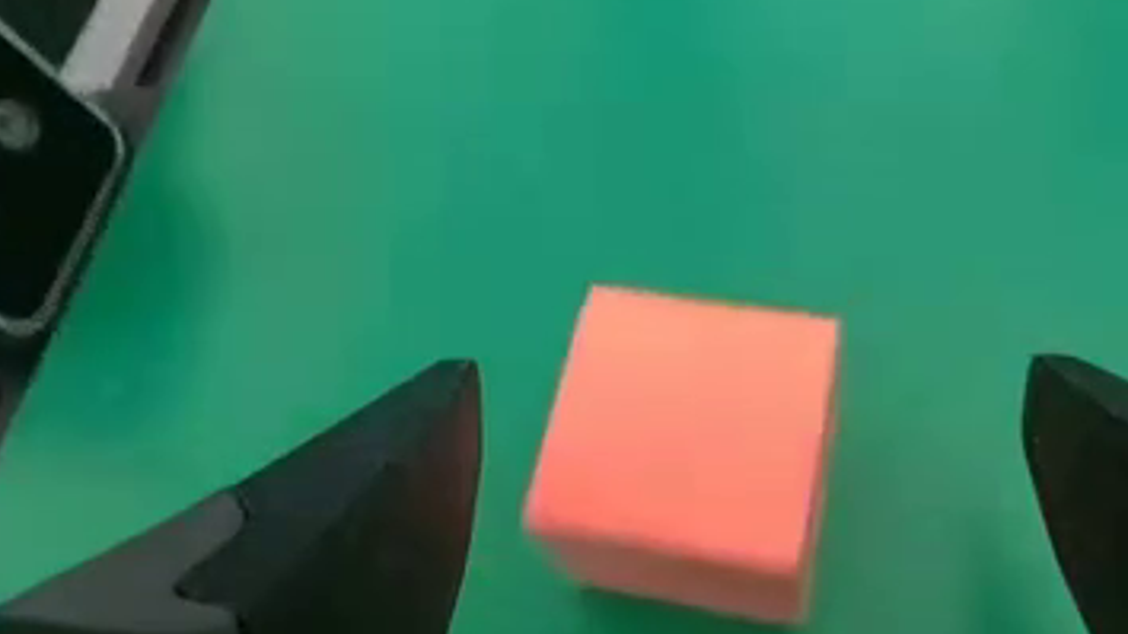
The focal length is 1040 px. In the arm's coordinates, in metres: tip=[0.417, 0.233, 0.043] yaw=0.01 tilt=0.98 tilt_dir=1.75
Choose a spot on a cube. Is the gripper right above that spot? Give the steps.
Cube: at (683, 450)
Where the gripper would land: (774, 460)
Gap right in the image ~ -0.011 m
Gap up in the image ~ 0.001 m
Image right, in the arm's axes = (cos(yaw), sin(yaw)) = (cos(0.01), sin(0.01)) = (1.000, 0.010)
Image up, in the arm's axes = (-sin(yaw), cos(yaw)) = (-0.010, 1.000)
Move = gap right * image right + gap up * image up = -0.011 * (1.000, 0.010) + 0.001 * (-0.010, 1.000) = (-0.011, 0.001) m
Goal = tip + move = (0.417, 0.233) + (-0.011, 0.001) = (0.406, 0.234) m
Length of the move = sqrt((-0.011)**2 + 0.001**2) = 0.011 m
Lined up (within 0.02 m)? 0.011 < 0.02, so yes
